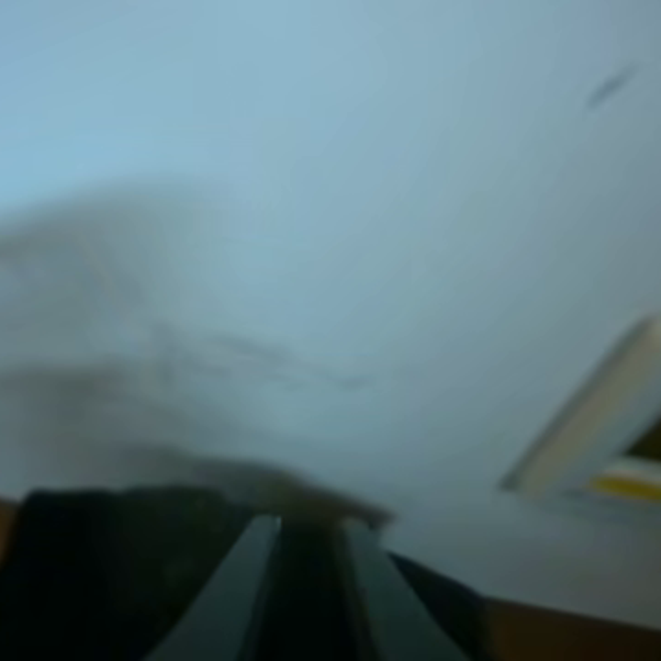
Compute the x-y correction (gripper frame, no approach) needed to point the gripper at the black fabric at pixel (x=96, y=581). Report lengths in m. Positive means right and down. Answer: -0.087, 0.125
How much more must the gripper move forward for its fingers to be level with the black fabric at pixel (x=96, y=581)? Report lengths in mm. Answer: 107
